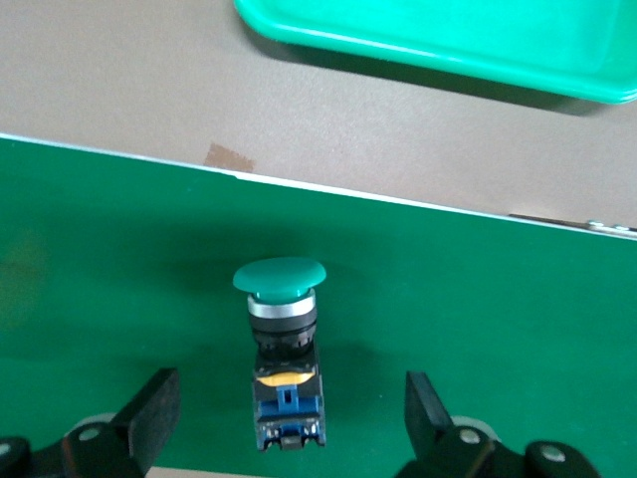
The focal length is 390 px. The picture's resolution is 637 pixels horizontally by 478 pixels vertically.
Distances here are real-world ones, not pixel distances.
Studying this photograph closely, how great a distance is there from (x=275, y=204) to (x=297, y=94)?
94 millimetres

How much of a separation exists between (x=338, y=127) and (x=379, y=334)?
12.7 centimetres

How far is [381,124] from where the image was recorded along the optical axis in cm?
24.0

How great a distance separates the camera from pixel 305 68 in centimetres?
23.2

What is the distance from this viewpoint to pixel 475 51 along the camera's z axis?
23.5cm

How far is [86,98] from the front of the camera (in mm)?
226

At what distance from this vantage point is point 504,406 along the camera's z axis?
199mm

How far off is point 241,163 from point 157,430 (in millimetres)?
156

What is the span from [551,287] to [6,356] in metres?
0.262

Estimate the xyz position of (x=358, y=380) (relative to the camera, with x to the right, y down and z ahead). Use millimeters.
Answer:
(19, 69, 190)

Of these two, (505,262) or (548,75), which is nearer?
(505,262)

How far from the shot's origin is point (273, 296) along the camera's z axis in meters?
0.148

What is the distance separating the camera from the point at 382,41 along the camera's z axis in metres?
0.213

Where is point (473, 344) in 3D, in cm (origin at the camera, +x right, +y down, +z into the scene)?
(7.6, 5.2, 19.2)

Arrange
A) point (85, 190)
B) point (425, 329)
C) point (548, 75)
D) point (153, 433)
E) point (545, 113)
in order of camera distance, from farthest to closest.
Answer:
point (545, 113), point (548, 75), point (425, 329), point (85, 190), point (153, 433)

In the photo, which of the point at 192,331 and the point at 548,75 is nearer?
the point at 192,331

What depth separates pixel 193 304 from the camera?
7.02 inches

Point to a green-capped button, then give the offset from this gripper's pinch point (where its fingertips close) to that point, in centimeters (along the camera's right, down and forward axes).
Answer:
[283, 350], offset (-0.4, -1.7, -1.5)
